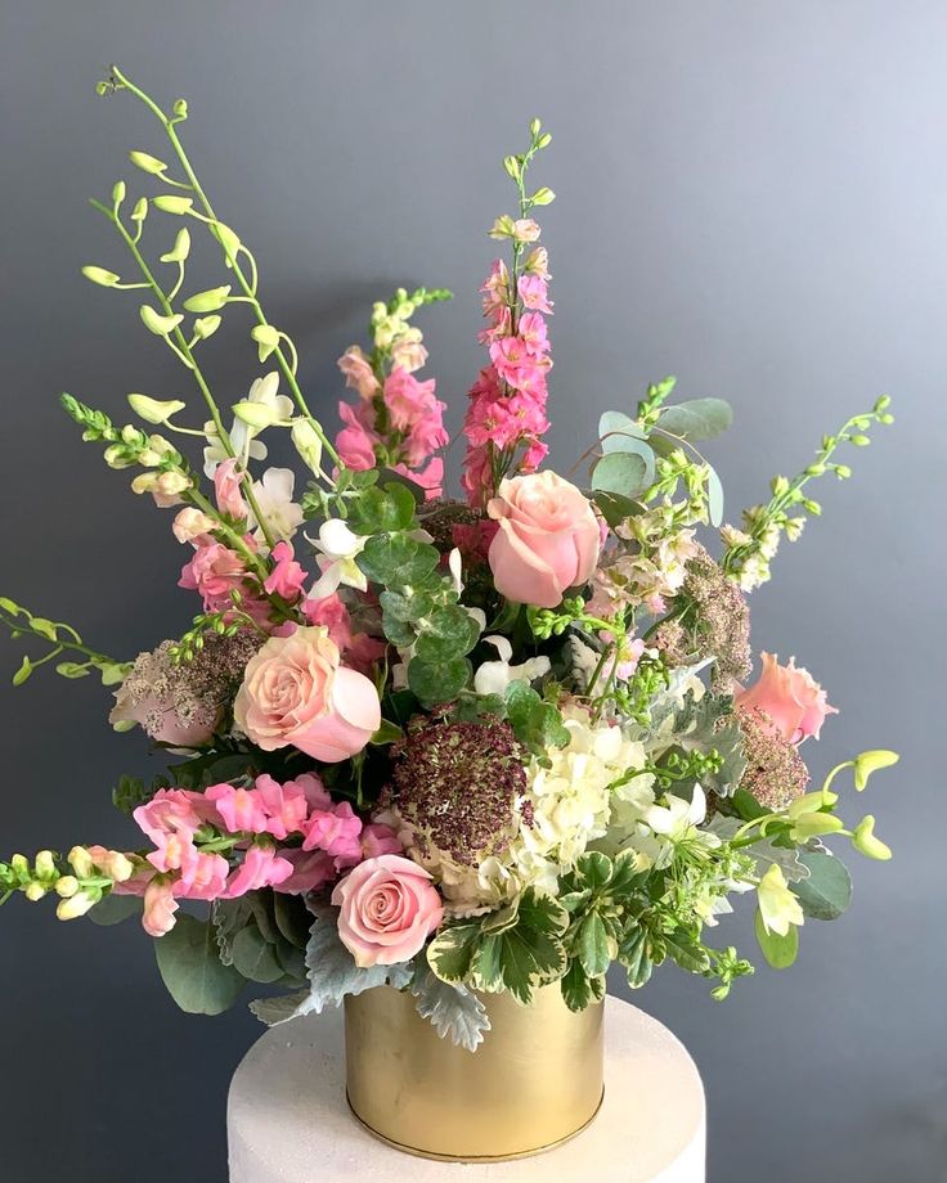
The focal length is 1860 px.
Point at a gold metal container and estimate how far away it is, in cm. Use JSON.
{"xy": [474, 1085], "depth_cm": 112.4}
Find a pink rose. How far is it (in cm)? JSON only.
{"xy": [306, 698], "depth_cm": 103.0}
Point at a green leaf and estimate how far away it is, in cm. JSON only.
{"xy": [196, 968], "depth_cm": 111.3}
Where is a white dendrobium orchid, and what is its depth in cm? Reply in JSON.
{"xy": [246, 431], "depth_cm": 108.1}
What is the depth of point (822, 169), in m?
1.393
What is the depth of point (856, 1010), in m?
1.511
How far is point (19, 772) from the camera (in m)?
1.419
